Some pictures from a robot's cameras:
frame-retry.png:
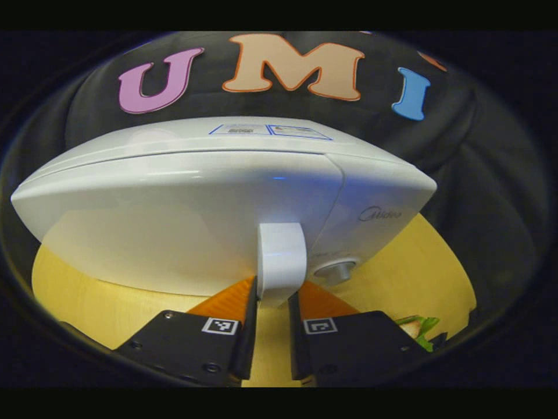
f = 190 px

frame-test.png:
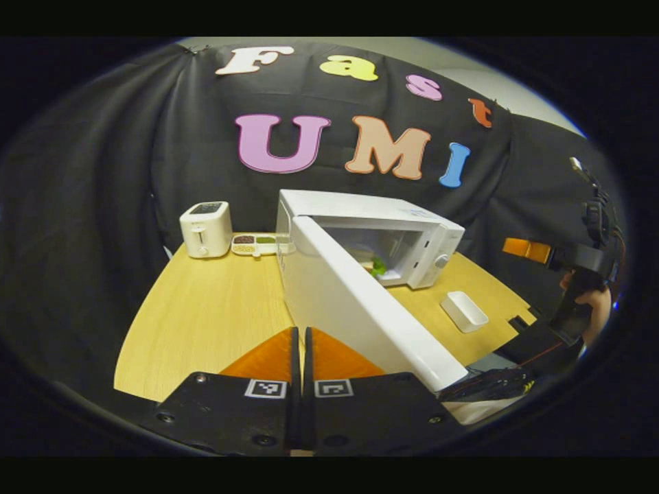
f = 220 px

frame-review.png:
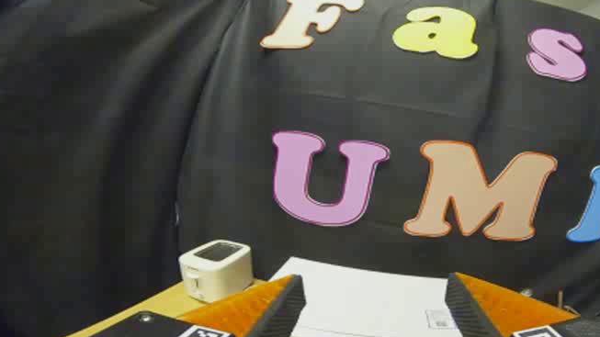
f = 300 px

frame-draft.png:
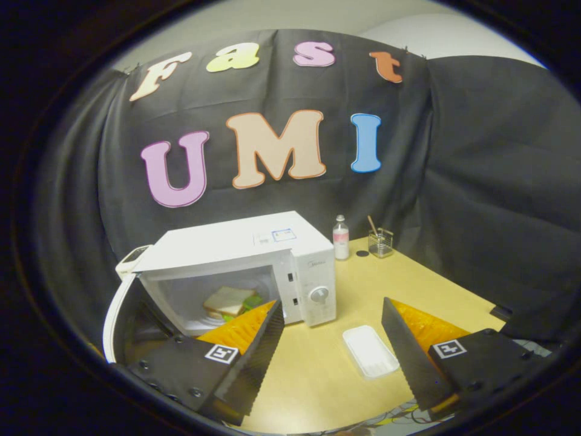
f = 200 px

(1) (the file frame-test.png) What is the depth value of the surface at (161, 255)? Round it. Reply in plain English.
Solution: It's roughly 69cm from the lens.
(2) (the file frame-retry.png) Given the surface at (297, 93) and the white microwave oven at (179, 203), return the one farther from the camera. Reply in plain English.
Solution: Probably the surface at (297, 93).
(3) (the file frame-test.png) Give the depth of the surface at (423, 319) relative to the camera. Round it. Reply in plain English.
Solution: Maybe 46cm.
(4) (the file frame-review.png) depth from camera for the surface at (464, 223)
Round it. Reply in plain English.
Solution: It's 68cm away.
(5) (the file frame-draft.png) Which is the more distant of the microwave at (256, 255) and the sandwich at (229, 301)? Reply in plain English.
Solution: The sandwich is further away.
